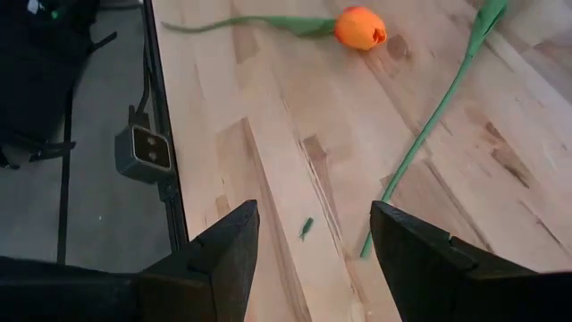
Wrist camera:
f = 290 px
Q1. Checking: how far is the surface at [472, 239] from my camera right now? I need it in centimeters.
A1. Somewhere near 19.3 cm.

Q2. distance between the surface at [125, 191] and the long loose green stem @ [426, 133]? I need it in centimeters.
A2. It's about 165.5 cm.

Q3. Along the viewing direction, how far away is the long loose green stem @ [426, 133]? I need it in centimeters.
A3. 22.6 cm.

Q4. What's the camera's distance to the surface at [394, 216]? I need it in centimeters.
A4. 8.9 cm.

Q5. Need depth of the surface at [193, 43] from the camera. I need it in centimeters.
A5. Its depth is about 38.0 cm.

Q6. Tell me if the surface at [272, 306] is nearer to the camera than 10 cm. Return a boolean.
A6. False

